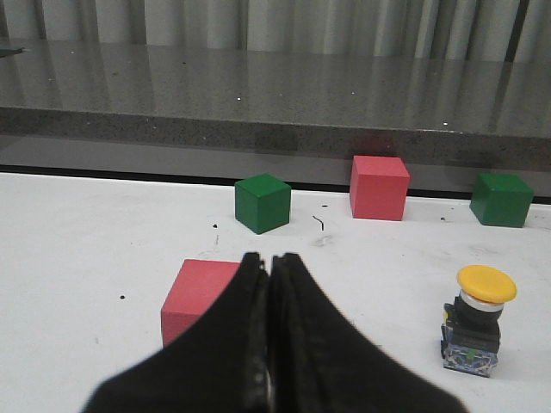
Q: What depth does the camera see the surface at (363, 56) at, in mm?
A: The estimated depth of the surface at (363, 56) from the camera is 1095 mm.
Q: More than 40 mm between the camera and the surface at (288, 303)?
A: Yes.
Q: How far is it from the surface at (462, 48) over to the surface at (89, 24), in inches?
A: The Euclidean distance from the surface at (462, 48) to the surface at (89, 24) measures 39.1 in.
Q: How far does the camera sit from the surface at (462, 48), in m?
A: The estimated depth of the surface at (462, 48) from the camera is 1.101 m.
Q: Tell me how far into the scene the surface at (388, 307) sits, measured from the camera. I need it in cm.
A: The surface at (388, 307) lies at roughly 37.8 cm from the camera.
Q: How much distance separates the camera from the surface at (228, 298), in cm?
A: From the lens, the surface at (228, 298) is about 9.2 cm away.
